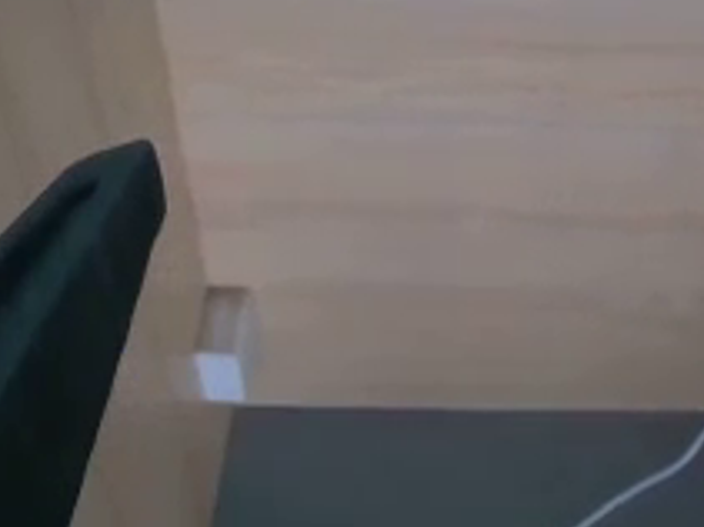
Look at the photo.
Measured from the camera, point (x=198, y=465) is 108 centimeters away.
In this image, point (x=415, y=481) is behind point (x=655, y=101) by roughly 28 centimeters.
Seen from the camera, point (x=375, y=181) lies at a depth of 95 centimeters.
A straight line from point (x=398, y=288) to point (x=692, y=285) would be 28 centimeters long.
